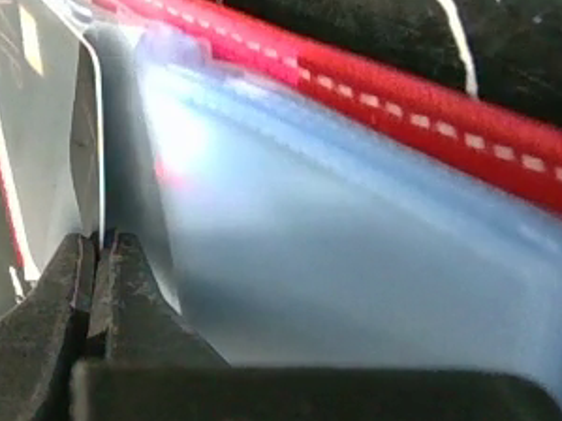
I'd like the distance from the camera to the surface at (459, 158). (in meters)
0.090
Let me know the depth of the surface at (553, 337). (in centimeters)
8.4
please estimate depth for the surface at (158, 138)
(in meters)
0.116
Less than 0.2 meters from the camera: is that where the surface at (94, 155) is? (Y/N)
Y
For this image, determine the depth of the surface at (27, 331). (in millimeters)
92
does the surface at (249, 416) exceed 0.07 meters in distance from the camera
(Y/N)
N
